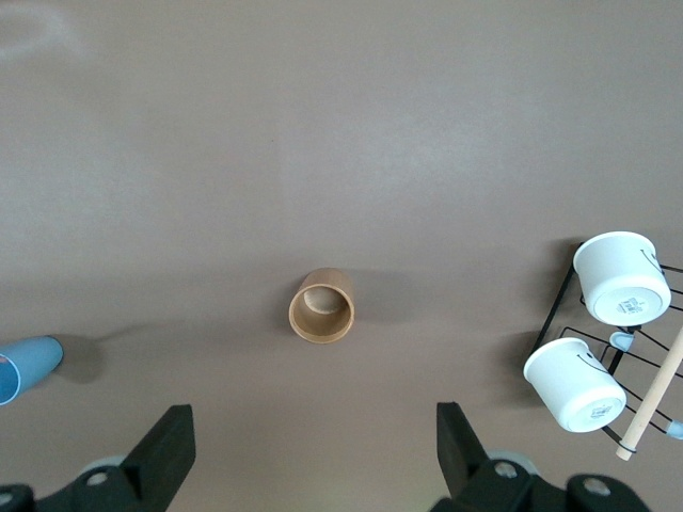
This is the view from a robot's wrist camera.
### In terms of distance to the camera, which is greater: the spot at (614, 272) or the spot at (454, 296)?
the spot at (454, 296)

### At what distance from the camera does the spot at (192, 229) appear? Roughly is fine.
approx. 64 centimeters

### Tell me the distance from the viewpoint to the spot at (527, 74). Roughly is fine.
approx. 59 centimeters

